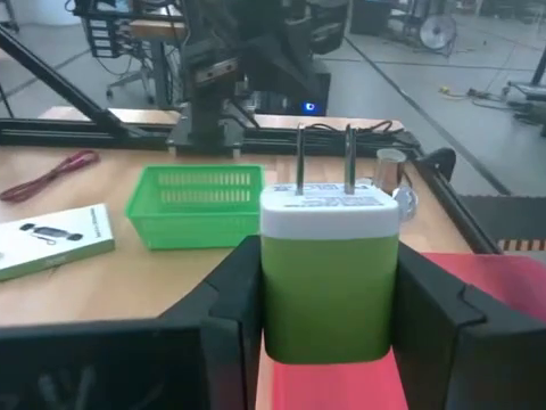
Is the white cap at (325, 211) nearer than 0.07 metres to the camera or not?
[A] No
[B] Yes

A

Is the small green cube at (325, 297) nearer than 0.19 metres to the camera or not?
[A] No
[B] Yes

B

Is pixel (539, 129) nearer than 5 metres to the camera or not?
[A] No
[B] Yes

B

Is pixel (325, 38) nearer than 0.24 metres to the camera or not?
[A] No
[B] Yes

A

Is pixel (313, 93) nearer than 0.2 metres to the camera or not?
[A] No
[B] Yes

A

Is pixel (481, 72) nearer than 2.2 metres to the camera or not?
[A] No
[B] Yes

A

